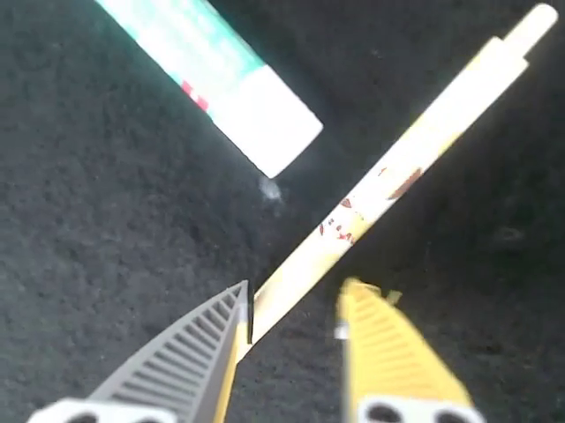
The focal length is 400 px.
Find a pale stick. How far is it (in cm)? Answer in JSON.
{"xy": [499, 63], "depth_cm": 11.2}
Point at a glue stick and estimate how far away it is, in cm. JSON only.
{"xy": [185, 35], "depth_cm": 11.1}
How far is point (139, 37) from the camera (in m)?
0.114
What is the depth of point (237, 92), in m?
0.111
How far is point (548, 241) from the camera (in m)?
0.127
